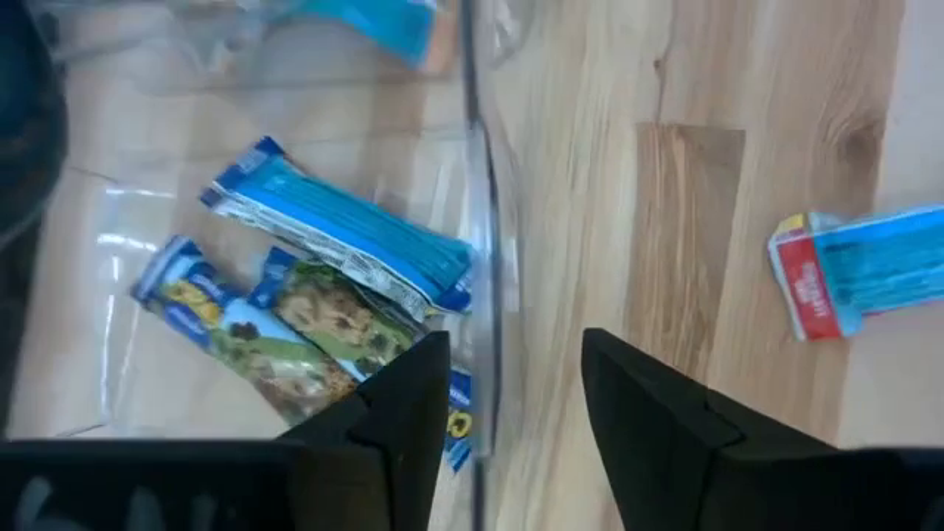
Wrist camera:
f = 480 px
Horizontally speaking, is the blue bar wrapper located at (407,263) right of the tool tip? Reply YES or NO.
NO.
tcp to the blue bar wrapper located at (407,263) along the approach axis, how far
Approx. 0.079 m.
